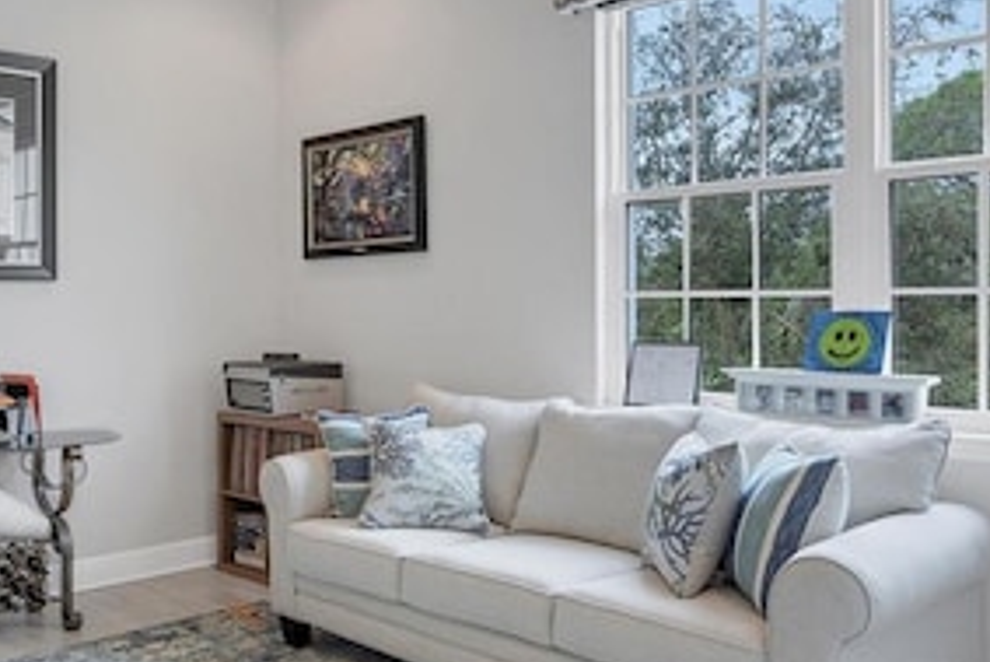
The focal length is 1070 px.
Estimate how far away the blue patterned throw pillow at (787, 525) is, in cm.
246.5
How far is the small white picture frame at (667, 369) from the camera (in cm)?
356.6
